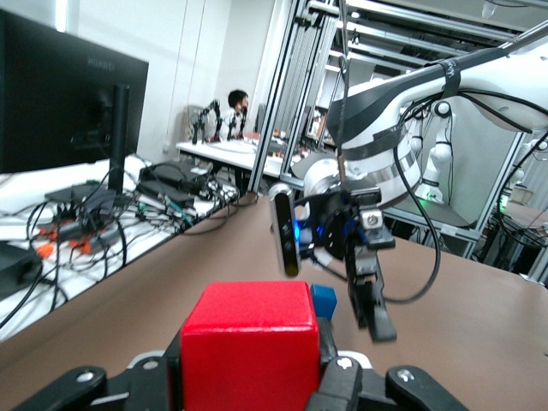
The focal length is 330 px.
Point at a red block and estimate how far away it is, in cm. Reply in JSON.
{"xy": [250, 334], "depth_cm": 10.8}
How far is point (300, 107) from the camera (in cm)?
184.7
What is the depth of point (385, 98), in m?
0.462
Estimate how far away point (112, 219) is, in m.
0.765
